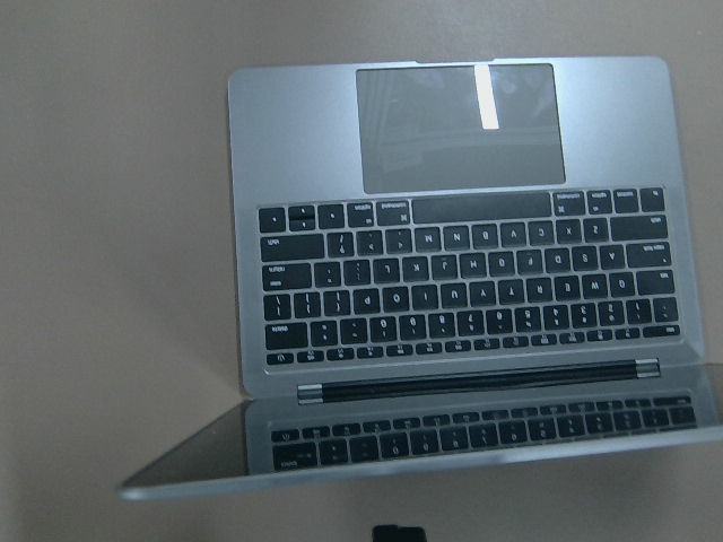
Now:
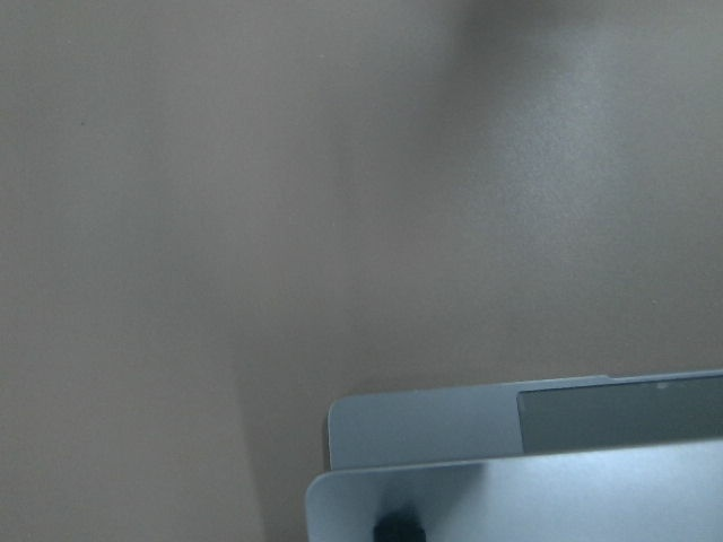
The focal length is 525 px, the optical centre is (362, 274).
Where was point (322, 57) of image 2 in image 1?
out of view
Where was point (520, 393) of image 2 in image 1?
[357, 70]
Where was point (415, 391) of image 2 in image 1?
[289, 70]
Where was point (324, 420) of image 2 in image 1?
[227, 93]
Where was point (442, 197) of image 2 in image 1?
out of view
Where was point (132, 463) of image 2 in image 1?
[88, 117]
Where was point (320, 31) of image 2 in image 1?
out of view
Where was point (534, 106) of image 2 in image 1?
out of view
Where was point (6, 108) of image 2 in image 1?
out of view
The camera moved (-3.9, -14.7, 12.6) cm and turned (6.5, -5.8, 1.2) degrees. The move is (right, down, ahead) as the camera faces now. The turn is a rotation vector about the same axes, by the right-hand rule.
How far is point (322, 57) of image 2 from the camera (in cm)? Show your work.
Same point in image 1: out of view, so can't triangulate
Depth by eye ≈ 28.3 cm
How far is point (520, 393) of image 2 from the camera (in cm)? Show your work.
Same point in image 1: (357, 70)
Lens distortion: small
With the camera's turn undone = (357, 70) rotated by (-6.5, 5.8, -1.2) degrees = (406, 135)
Parallax in y = 135 − 393 = -258 px
Pixels from centre = 135 − 274 = -139 px
Depth = (focal length × move down − pixels from centre × move ahead) / parallax = (525 × (-14.7) − (-139) × 12.6) / (-258) = (-7717.5 − (-1751.4)) / (-258) = -5966.1 / (-258) = 23.1 cm
